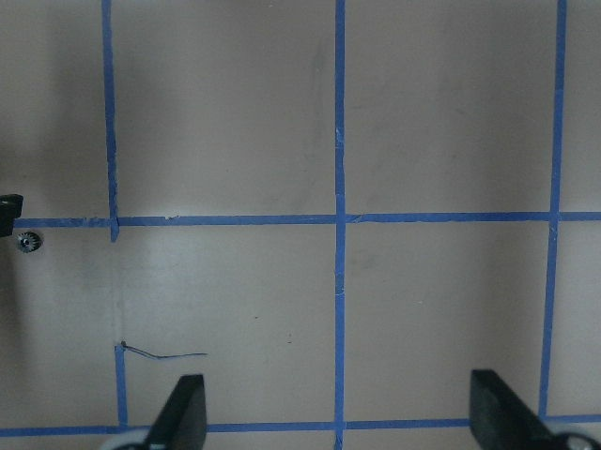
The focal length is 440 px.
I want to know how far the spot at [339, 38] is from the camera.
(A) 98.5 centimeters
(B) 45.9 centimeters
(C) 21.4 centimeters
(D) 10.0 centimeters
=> (B)
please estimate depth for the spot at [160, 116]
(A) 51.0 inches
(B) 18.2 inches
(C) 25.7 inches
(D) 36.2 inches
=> (B)
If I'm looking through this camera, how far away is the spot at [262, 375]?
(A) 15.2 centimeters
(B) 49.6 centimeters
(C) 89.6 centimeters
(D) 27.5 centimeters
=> (B)
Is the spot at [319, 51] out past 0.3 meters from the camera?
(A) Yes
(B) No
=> (A)
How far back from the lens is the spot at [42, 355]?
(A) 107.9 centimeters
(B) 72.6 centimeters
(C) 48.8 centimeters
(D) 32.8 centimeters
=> (C)
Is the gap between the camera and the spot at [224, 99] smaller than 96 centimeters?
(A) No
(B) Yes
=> (B)
